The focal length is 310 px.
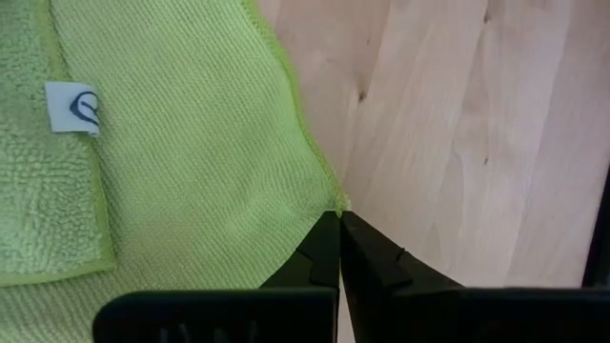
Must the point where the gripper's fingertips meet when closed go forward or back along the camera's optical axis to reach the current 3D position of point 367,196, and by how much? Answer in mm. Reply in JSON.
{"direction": "forward", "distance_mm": 31}

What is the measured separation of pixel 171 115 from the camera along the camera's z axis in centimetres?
11.8

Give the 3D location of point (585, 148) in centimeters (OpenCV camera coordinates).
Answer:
(14.7, -1.4, 16.1)

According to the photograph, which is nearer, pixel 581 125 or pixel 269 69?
pixel 269 69

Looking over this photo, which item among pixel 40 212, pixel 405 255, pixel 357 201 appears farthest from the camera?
pixel 357 201

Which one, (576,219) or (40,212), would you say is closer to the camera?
(40,212)

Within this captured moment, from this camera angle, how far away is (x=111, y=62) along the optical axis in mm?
115

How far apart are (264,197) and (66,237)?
7.0 cm

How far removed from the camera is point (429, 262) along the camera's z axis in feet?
0.478

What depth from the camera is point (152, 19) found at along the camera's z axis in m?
0.118

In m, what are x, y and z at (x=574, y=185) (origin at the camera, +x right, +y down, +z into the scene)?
(0.140, 0.006, 0.160)

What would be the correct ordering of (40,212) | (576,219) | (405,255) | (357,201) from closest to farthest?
(405,255), (40,212), (357,201), (576,219)

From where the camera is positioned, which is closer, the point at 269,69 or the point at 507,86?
the point at 269,69

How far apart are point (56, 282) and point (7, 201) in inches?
1.23

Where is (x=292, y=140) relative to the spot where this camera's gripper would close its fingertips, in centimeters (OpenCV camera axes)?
(-1.6, -3.3, 1.7)

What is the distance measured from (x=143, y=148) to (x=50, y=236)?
42 millimetres

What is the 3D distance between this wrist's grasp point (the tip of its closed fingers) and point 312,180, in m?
0.025

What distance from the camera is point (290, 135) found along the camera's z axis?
0.126m

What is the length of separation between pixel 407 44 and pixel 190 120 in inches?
4.07

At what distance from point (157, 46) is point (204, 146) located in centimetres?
4.3

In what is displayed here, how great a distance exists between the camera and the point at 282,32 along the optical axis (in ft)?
0.436

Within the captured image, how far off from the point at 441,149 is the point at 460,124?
0.62 inches

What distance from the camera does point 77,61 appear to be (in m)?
0.112

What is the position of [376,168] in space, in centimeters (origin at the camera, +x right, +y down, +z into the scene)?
(3.1, -0.3, 14.1)

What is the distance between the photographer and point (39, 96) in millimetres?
106

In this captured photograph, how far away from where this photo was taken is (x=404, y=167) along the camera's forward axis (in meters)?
0.144

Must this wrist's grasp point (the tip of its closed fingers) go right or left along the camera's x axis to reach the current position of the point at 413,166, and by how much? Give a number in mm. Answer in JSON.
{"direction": "right", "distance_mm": 39}
